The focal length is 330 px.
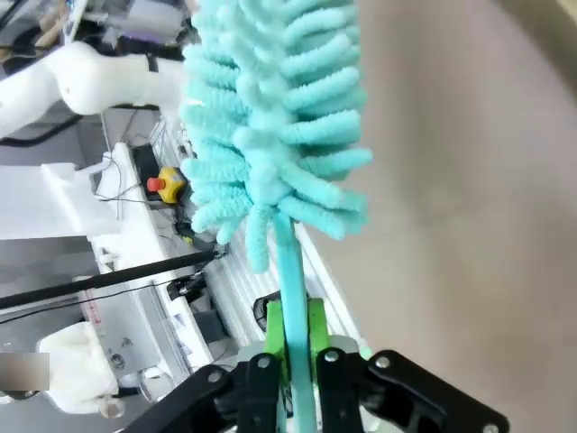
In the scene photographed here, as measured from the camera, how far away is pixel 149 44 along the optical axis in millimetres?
1885

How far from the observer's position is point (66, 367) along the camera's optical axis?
1.232 metres

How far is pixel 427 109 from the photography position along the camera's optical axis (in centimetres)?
34.3

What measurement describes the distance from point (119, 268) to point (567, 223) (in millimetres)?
1253

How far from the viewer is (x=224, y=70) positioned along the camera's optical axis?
0.107 meters

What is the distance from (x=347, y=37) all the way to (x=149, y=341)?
3.618 ft

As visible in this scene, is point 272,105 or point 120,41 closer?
point 272,105

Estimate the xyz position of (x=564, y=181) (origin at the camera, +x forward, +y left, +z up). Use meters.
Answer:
(0.252, -0.292, 0.043)

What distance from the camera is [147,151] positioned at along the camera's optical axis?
39.78 inches

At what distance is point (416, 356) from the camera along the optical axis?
1.284 feet

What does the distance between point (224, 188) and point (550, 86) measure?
35.6 cm

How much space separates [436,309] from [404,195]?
0.149 meters

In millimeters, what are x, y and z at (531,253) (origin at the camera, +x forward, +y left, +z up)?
(286, -267, -33)

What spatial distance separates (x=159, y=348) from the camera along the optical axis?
0.961 meters

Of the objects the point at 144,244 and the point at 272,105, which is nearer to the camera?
the point at 272,105

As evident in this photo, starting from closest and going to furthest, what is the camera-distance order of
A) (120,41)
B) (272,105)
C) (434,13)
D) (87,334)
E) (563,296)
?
(272,105) → (563,296) → (434,13) → (87,334) → (120,41)

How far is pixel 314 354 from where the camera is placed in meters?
0.111

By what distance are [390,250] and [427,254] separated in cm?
5.0

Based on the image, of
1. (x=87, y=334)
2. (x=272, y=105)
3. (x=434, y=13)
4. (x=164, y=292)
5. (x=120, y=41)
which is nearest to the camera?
(x=272, y=105)

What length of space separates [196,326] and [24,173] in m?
0.804

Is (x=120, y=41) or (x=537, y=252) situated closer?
(x=537, y=252)

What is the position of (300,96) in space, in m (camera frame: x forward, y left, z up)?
(0.103, -0.004, 0.043)

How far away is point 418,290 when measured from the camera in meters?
0.381
